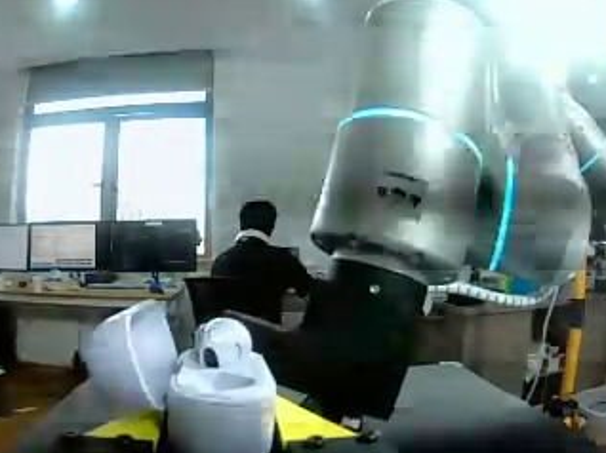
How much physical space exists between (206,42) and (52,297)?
2.140 metres

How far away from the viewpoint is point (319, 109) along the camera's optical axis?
3040mm

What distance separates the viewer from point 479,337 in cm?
146.3

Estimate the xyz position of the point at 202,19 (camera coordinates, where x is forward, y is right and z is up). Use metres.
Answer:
(2.520, -0.640, 1.482)

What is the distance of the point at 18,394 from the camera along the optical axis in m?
1.889

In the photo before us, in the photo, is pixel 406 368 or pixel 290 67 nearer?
pixel 406 368

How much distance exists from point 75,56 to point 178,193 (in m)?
1.431

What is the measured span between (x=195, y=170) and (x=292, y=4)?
4.734ft

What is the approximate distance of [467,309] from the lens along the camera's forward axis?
1.481 m

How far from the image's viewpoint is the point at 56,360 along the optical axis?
2.497 metres

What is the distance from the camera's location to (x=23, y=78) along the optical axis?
2.664 m

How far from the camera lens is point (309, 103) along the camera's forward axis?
3.034 meters

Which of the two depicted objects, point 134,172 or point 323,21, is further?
point 134,172

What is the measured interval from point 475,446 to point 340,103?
2938 millimetres

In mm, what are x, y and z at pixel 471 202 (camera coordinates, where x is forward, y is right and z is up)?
(216, 97, 14)

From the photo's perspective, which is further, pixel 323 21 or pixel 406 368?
pixel 323 21

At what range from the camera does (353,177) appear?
219 mm
